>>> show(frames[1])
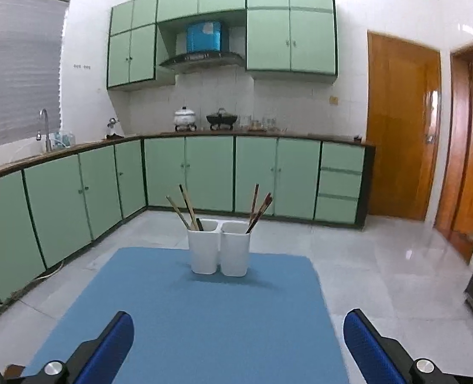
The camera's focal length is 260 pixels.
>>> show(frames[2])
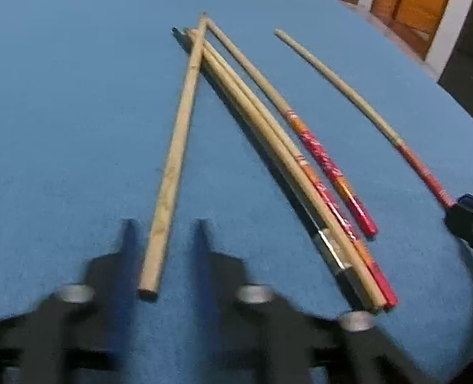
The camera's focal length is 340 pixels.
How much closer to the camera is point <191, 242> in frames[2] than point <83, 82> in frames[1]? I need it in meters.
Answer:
2.05 m
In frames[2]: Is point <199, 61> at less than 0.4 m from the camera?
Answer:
yes
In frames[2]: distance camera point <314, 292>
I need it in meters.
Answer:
about 0.13 m
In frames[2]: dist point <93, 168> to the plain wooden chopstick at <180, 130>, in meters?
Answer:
about 0.05 m
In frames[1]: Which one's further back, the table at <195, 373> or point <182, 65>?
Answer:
point <182, 65>
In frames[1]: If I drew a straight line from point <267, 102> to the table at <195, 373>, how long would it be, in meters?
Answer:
about 2.62 m
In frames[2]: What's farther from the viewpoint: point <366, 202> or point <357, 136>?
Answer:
point <357, 136>
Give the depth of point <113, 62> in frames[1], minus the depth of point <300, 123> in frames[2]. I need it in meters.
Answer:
2.24 m
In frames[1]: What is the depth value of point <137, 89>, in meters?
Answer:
about 2.84 m
